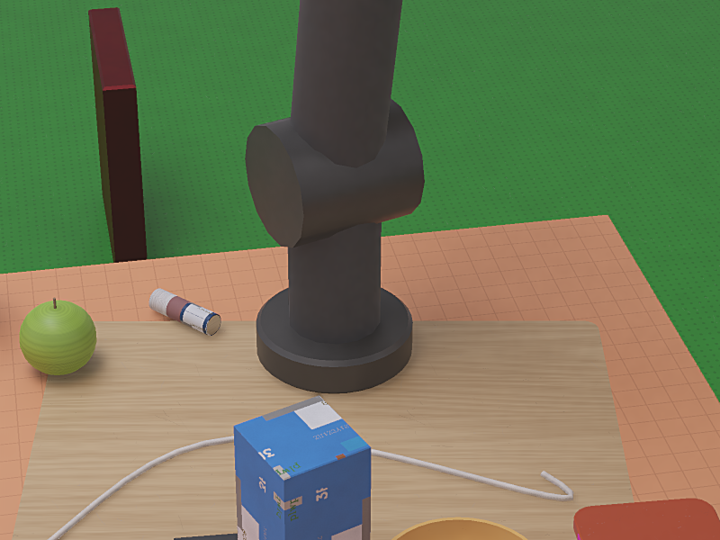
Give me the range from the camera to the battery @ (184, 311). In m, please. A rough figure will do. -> 1.7 m
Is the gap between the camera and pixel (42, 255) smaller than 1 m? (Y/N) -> N
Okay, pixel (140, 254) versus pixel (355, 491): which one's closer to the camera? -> Pixel (355, 491)
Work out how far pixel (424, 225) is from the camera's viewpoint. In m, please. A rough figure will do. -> 3.2 m
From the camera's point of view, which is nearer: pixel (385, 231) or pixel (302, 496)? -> Pixel (302, 496)
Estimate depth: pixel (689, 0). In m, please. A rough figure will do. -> 4.0 m
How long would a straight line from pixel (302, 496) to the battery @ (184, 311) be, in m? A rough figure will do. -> 0.5 m
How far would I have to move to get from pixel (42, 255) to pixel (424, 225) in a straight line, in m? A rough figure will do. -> 0.6 m
